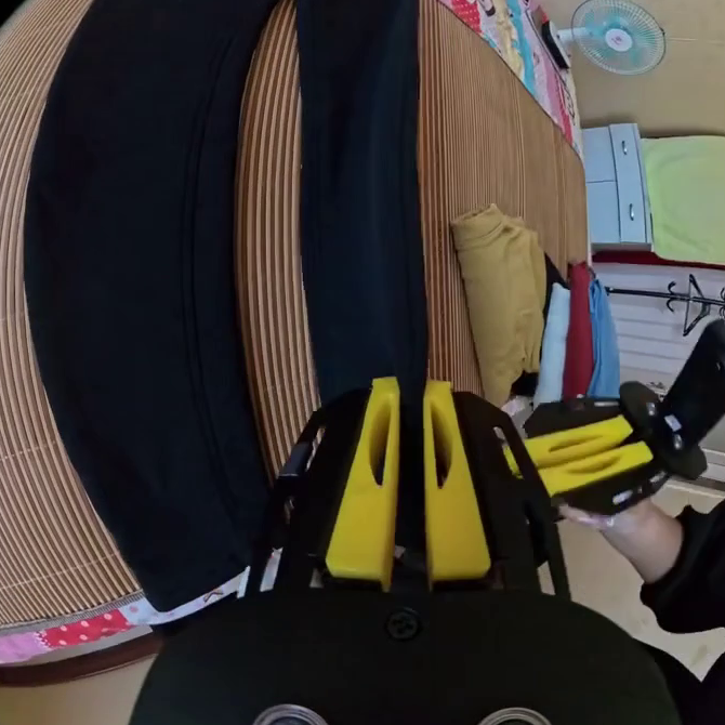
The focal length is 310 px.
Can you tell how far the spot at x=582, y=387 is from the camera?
About 0.526 meters
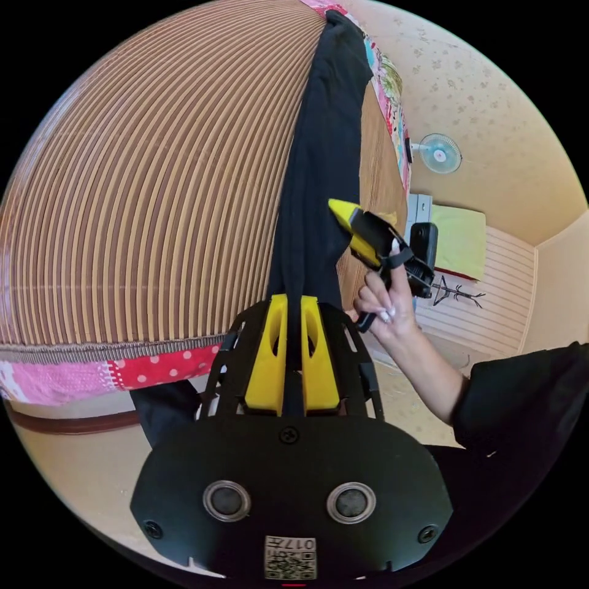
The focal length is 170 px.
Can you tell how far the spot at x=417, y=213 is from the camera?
About 2.030 meters
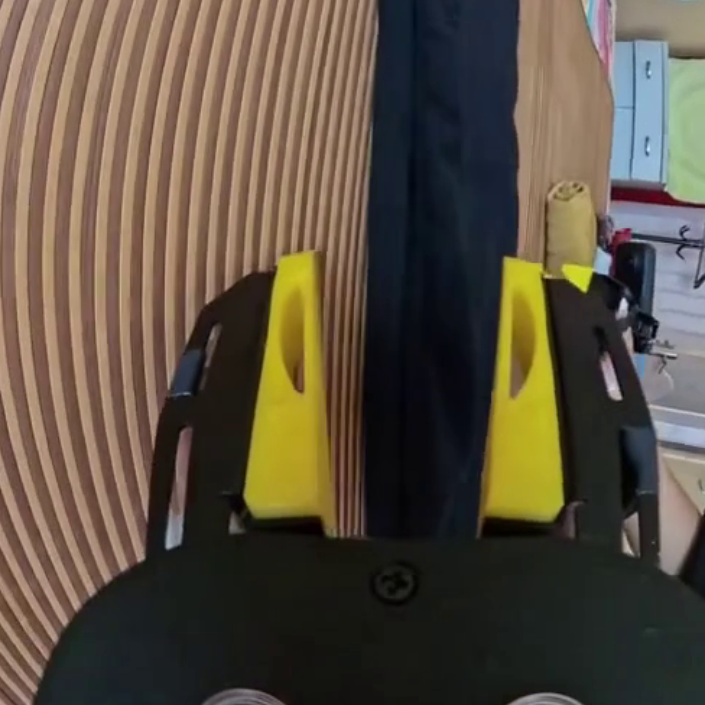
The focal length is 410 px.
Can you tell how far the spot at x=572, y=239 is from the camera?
About 0.553 meters
